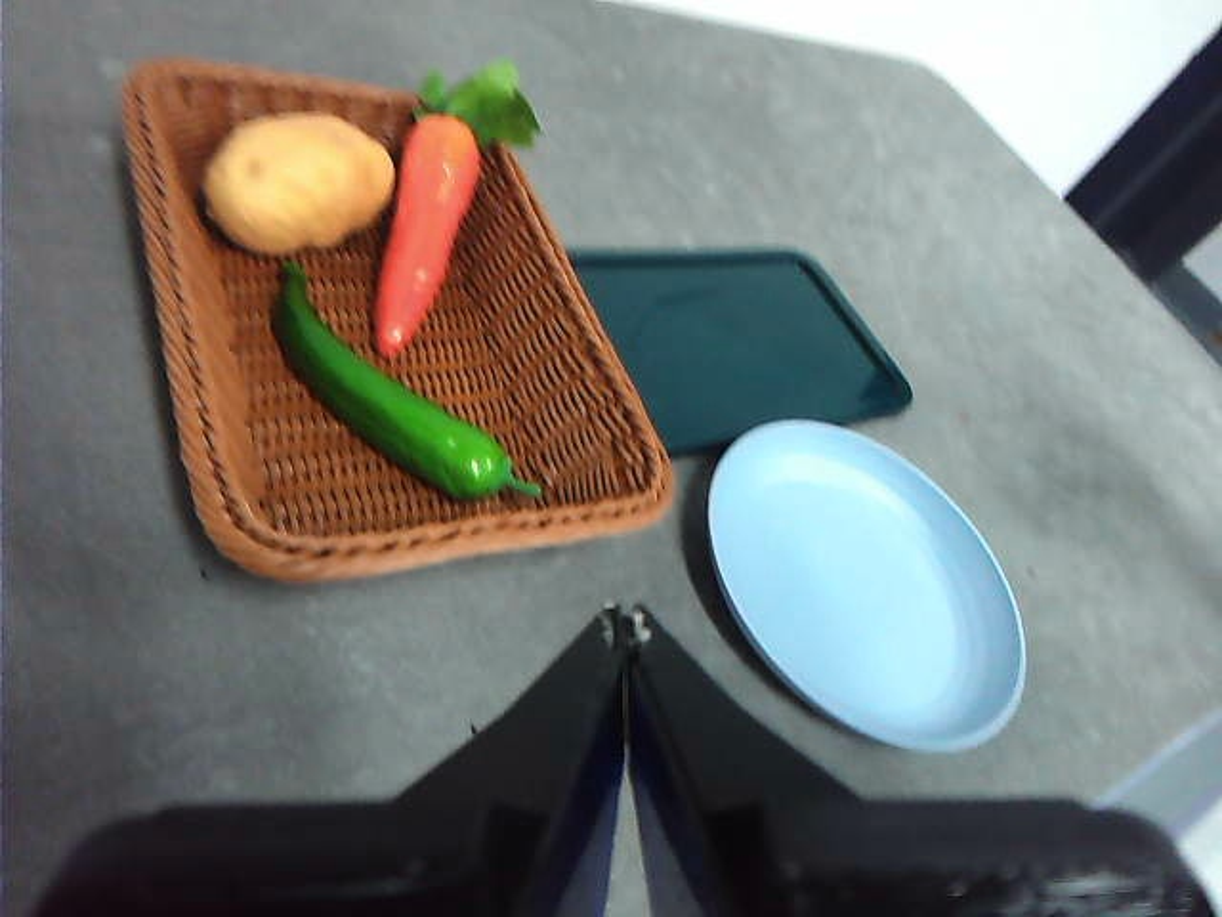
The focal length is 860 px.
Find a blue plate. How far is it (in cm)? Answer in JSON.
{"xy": [863, 579], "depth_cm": 49.6}
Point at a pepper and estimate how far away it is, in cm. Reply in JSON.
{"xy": [386, 405], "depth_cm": 37.9}
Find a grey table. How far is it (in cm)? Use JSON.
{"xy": [115, 652], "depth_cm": 30.8}
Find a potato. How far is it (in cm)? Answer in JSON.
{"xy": [298, 182], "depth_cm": 40.4}
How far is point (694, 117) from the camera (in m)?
0.750
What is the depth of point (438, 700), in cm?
34.8
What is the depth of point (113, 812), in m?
0.280
